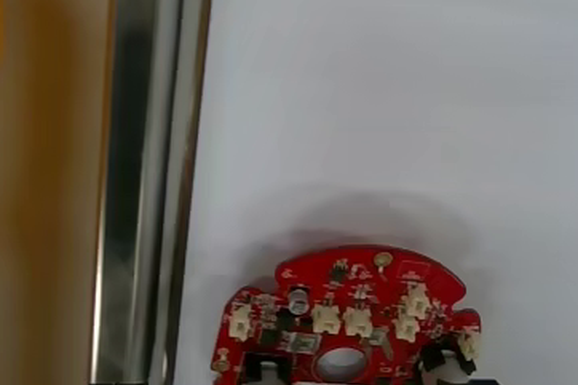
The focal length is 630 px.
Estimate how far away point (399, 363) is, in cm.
22.3
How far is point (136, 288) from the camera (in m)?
0.18
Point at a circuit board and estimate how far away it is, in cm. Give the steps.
Position in the image: (337, 333)
Edges: (217, 373), (453, 306)
Size in pixels = √((453 - 217)² + (373 - 306)²) = 245 px
Actual size ≈ 8.5 cm
Distance from the camera = focal length × actual size / size in pixels = 630 × 8.5 / 245 = 21.9 cm
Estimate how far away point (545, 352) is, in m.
0.24
